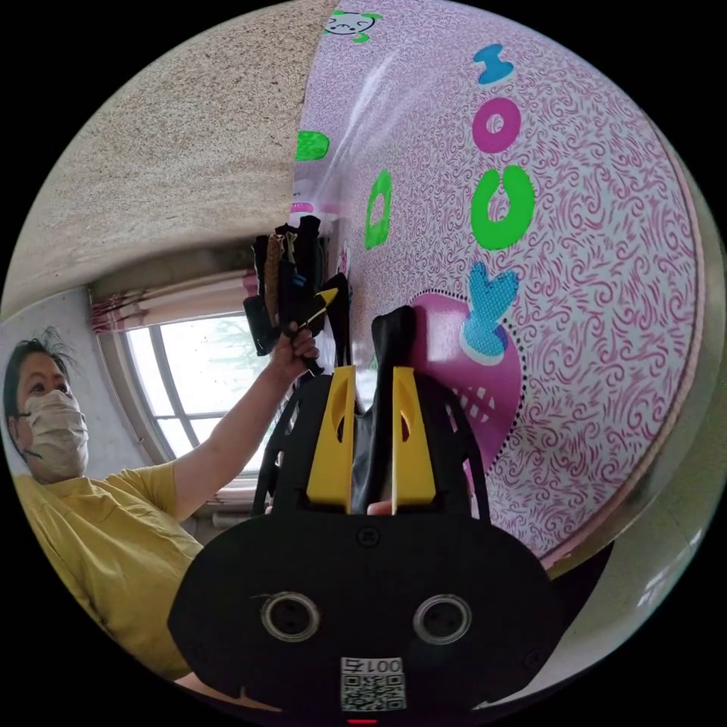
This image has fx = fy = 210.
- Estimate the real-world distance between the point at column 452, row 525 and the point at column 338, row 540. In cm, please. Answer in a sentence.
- The 3D distance between the point at column 452, row 525 and the point at column 338, row 540 comes to 3.0 centimetres.
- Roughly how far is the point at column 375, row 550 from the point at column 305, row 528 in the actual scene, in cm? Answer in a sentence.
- The straight-line distance between the point at column 375, row 550 and the point at column 305, row 528 is 1.9 centimetres.
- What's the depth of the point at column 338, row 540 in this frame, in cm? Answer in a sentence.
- The point at column 338, row 540 has a depth from the camera of 4.3 centimetres.
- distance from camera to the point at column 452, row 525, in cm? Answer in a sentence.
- The distance between the camera and the point at column 452, row 525 comes out to 4.5 centimetres.
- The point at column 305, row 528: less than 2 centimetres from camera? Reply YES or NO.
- NO
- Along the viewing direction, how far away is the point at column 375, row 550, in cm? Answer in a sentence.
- From the viewpoint of this photo, the point at column 375, row 550 is 4.1 centimetres away.
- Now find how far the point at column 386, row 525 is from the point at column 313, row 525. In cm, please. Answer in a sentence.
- The Euclidean distance from the point at column 313, row 525 to the point at column 386, row 525 measures 1.9 centimetres.
